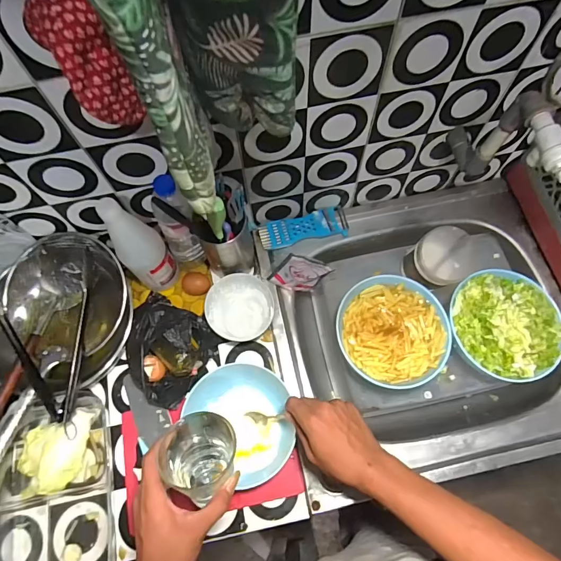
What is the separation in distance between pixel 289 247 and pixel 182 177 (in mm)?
466

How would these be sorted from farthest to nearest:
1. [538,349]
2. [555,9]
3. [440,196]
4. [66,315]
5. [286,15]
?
[440,196]
[66,315]
[538,349]
[555,9]
[286,15]

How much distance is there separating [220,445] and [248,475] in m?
0.15

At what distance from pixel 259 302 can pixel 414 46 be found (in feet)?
1.47

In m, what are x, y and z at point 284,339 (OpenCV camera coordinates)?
(0.007, 0.104, 0.690)

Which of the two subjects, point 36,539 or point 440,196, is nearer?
point 36,539

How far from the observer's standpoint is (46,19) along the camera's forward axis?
288 mm

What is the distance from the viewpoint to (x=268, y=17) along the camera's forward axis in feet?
0.82

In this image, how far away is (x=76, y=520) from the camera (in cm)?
60.2

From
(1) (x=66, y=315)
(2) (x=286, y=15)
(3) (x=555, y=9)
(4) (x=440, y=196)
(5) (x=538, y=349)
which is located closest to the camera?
(2) (x=286, y=15)

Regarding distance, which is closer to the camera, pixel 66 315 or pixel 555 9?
pixel 555 9

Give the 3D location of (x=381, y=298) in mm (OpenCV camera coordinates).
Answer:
(165, 29, 635)

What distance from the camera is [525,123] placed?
482 mm

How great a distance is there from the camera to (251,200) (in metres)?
0.69

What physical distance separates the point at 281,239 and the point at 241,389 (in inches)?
11.33

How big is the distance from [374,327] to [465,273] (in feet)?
0.59

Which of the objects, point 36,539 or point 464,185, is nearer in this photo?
point 36,539

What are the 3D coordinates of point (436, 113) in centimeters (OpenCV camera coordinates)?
(23.7, -25.3, 59.0)

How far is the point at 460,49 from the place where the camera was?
484 mm

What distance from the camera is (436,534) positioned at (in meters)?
0.41

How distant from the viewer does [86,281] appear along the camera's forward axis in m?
0.63

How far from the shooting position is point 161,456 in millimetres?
469

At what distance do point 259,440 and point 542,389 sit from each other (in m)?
0.52
